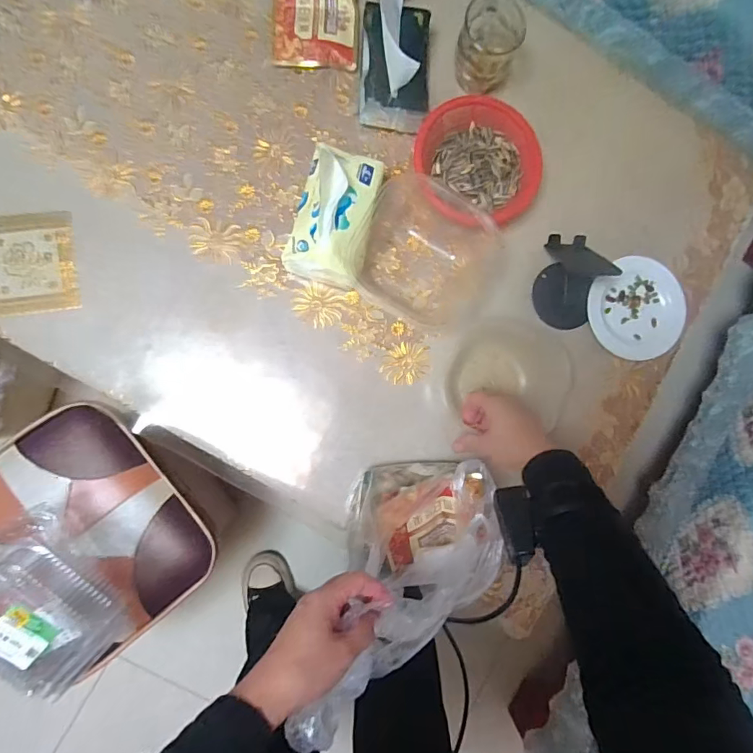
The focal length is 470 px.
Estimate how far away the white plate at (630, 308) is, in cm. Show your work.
Edges: (636, 255), (636, 361)
Physical span ≈ 15.3 cm
Span in the image = 361 - 255 = 106 px
Depth = focal length × physical span / span in the image = 470 × 15.3 / 106 = 67.8 cm
